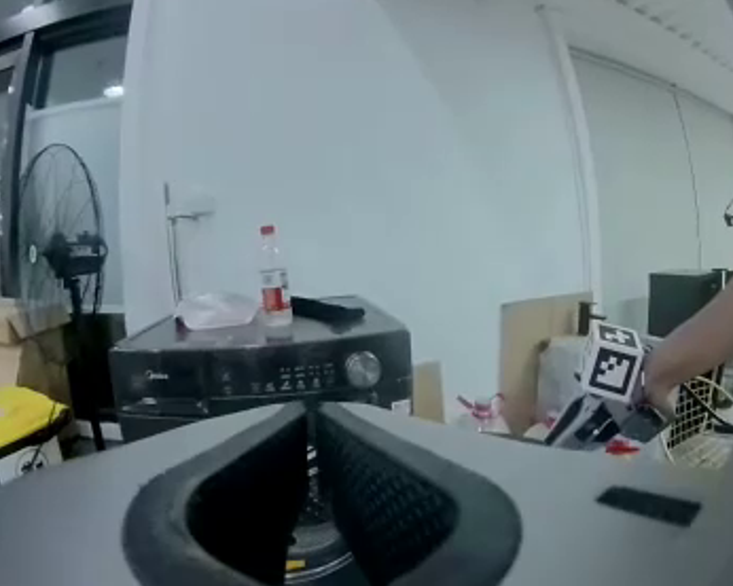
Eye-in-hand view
Operator: Let me know whether pixel (549, 411) is farther from the camera than 3 ft. Return a boolean.
Robot: True
Operator: Which is farther out, pixel (496, 92) or the machine at (267, 360)?
Robot: pixel (496, 92)
Operator: camera distance: pixel (193, 199) less than pixel (428, 102)? Return a boolean.
Robot: True
